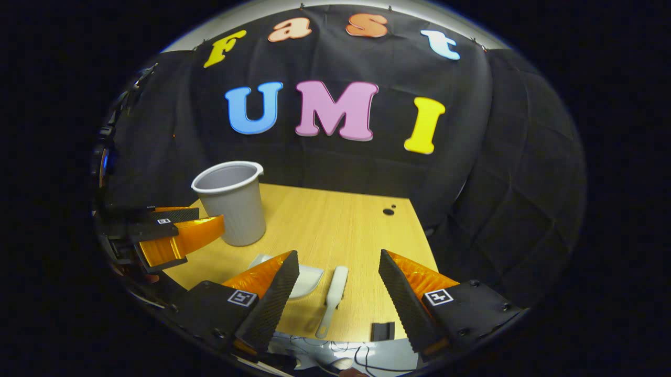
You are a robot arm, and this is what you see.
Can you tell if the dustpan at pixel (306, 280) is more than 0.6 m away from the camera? nope
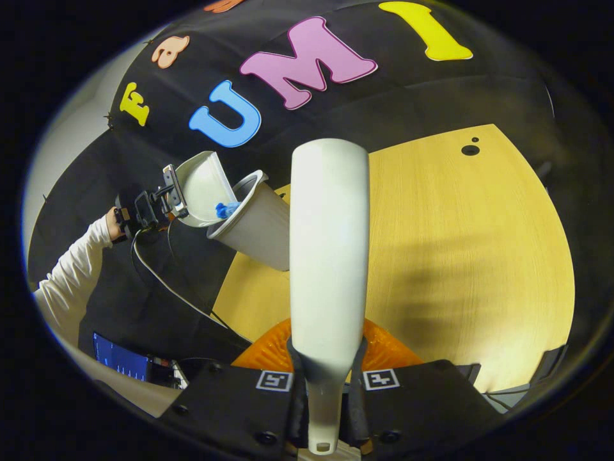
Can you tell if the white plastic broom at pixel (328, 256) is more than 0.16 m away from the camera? nope
